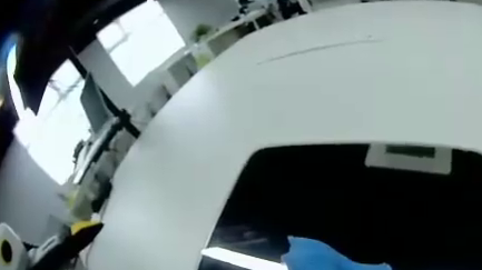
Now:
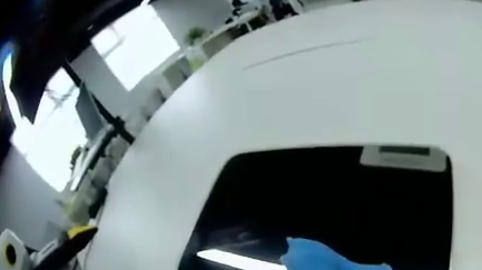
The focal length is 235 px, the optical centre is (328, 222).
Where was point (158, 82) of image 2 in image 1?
[163, 78]
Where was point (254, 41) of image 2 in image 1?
[261, 39]
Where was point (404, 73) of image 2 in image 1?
[418, 75]
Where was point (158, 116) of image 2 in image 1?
[163, 112]
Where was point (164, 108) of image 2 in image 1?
[169, 104]
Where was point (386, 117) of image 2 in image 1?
[402, 118]
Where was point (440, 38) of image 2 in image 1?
[451, 40]
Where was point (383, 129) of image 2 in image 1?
[400, 130]
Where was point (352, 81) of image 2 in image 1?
[365, 81]
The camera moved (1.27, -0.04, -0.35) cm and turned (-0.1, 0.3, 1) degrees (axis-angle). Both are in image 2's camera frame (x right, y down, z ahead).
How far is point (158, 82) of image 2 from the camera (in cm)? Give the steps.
Match in image 1: (163, 78)
Lens distortion: too large to triangulate
Depth by eye: about 309.5 cm
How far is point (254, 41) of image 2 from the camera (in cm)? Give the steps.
Match in image 1: (261, 39)
Lens distortion: too large to triangulate
Depth by eye: about 62.3 cm
